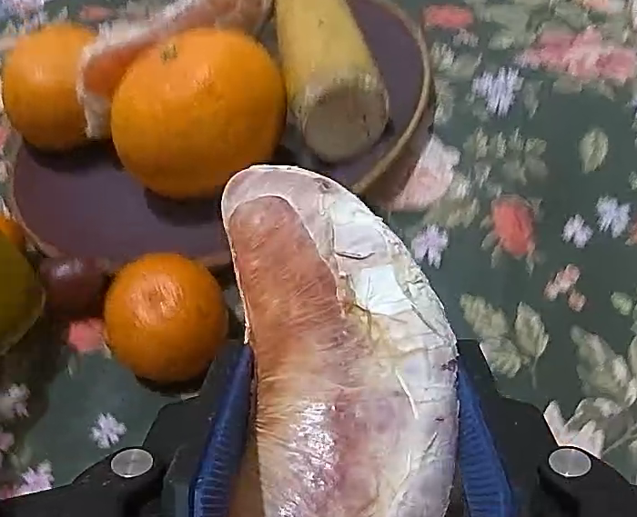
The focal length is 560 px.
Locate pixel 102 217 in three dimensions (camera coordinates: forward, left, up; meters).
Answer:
(0.223, 0.090, 0.016)

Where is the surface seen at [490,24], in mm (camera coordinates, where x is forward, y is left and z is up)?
(280, -94, 127)

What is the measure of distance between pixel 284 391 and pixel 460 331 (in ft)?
0.244

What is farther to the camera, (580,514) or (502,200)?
(502,200)

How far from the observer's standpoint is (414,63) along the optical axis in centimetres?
21.9

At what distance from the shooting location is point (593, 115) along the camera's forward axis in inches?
8.37

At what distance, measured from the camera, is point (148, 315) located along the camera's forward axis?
15.1cm

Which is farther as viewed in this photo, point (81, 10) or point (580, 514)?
point (81, 10)

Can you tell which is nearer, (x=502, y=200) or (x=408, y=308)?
(x=408, y=308)

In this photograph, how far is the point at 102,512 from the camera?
0.226 feet

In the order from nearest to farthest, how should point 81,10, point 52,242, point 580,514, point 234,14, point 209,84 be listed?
point 580,514 < point 209,84 < point 52,242 < point 234,14 < point 81,10

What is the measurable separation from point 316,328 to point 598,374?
0.102 m

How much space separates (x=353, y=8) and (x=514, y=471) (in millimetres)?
235

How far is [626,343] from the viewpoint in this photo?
0.537 feet

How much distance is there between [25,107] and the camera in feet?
0.718

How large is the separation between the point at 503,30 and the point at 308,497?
0.266 metres

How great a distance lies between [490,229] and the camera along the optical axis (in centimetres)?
18.7

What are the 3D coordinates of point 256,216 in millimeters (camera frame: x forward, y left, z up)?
(132, 15, 10)

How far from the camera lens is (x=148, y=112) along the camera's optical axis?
0.182 metres

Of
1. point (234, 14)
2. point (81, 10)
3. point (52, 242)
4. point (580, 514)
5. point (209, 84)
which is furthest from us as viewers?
point (81, 10)

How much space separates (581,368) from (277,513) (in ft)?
0.360

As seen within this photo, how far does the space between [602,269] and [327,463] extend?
13.1cm

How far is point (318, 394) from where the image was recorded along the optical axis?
10.5 centimetres
